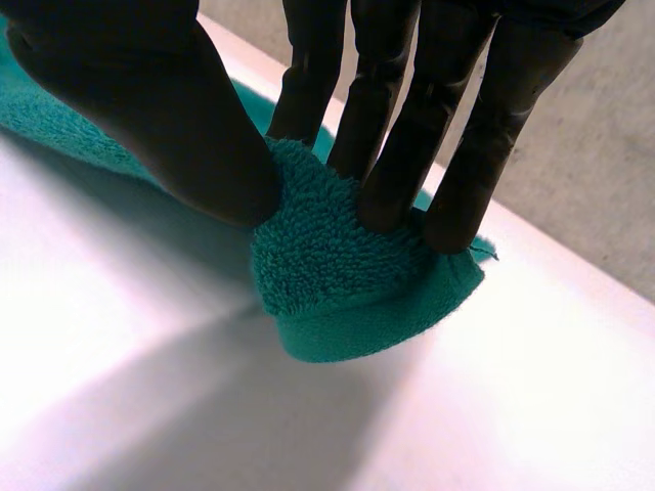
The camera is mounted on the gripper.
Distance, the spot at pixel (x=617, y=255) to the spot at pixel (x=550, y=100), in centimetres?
My estimate is 23cm.
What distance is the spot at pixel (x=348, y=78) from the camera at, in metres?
I'd say 0.71m.
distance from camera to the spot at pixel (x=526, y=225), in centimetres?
Maybe 58cm.
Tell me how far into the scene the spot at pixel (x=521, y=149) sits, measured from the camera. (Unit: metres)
Depth: 0.59m.
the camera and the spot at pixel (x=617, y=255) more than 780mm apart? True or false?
False.
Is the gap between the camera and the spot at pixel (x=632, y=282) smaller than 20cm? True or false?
False.
